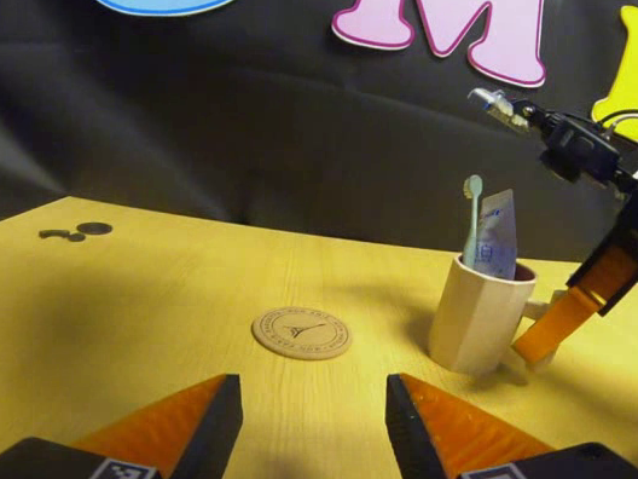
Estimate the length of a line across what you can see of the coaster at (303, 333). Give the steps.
Physical size ≈ 8.5 cm
Opposite edges: (251, 325), (350, 341)
Size in pixels = √((350 - 251)² + (341 - 325)²) = 100 px
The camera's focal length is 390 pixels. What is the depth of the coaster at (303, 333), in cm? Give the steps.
Depth = focal length × physical size / size in pixels = 390 × 8.5 / 100 = 33.1 cm
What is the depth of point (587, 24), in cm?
49.2
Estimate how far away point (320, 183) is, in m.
0.580
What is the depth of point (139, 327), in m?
0.273
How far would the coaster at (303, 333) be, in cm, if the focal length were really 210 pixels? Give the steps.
Depth = focal length × physical size / size in pixels = 210 × 8.5 / 100 = 17.9 cm
